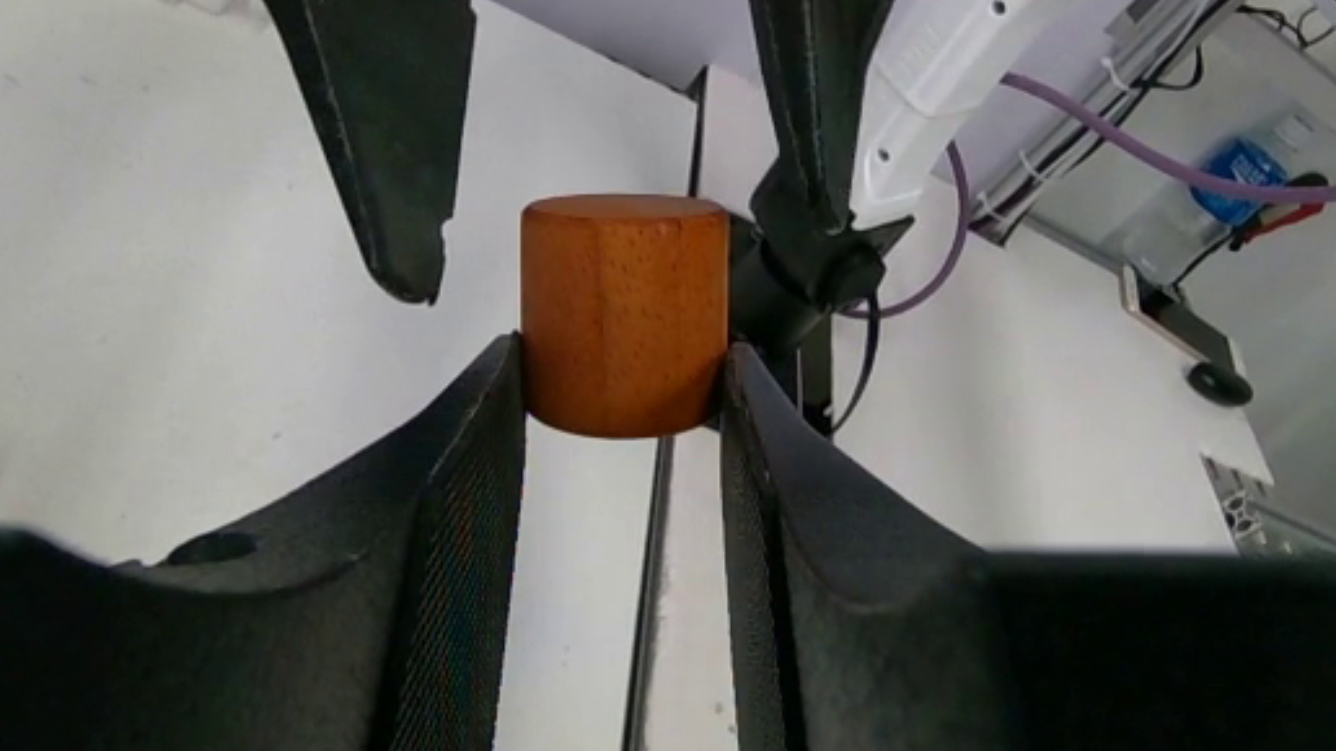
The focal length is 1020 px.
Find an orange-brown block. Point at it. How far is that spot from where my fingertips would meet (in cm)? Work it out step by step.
Where the fingertips would meet: at (621, 357), depth ~ 14.9 cm
Orange-brown block: at (622, 270), depth ~ 13.3 cm
Forward = object depth - fingertip depth = 13.3 - 14.9 = -1.6 cm
Right of the fingertips ~ 0.1 cm
Down from the fingertips ~ -1.3 cm
Distance = sqrt(forward**2 + right**2 + down**2) = sqrt((-1.6)**2 + 0.1**2 + (-1.3)**2) = 2.1 cm
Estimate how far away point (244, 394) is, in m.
0.491
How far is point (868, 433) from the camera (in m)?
0.698
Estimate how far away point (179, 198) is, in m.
0.551
